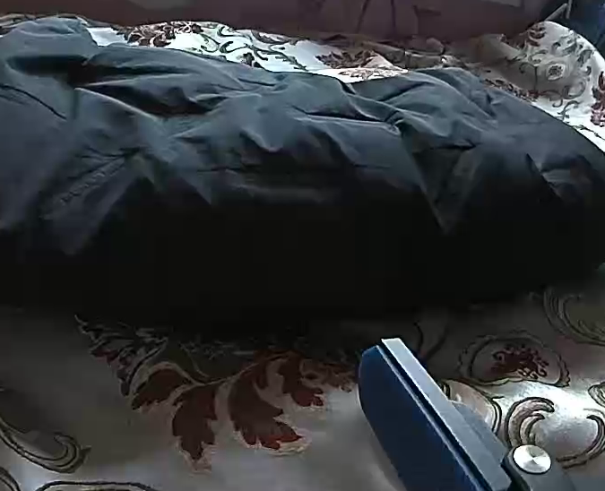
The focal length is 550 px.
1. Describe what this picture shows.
A dark, puffy padded garment lies on a pale fabric with a leafy, swirling pattern, with part of a blue and grey gripper at the lower right.
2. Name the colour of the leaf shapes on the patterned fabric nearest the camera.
Reddish brown
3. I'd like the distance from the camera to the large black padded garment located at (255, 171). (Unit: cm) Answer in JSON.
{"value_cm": 31.5}
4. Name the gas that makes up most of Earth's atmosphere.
Nitrogen
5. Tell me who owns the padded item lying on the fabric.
I can't tell from the photo who owns it.
